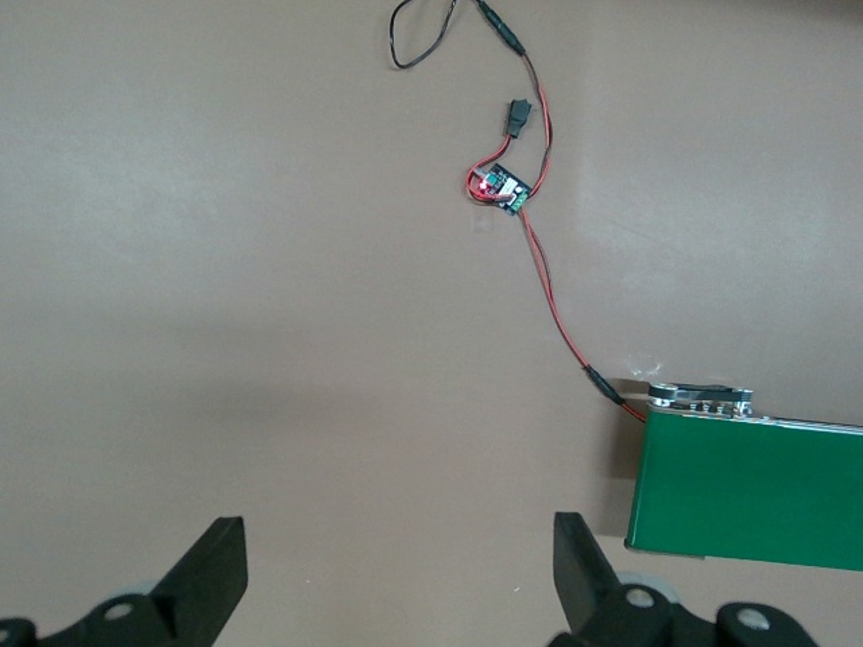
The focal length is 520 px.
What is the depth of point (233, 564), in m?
0.143
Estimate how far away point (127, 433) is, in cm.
59.8
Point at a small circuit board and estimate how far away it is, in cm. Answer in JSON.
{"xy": [499, 182], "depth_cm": 55.9}
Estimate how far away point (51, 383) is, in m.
0.591
